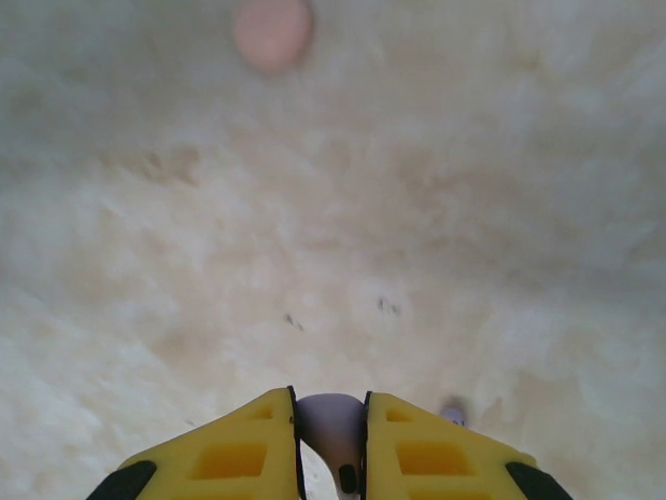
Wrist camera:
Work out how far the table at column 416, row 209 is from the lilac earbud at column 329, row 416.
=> About 0.166 m.
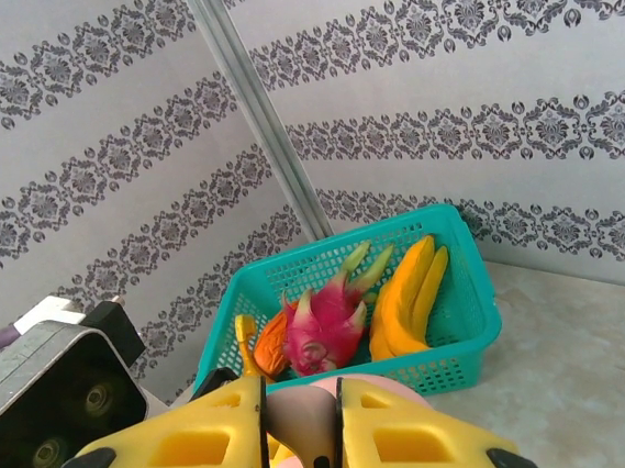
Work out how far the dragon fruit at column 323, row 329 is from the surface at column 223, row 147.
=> About 0.370 m.
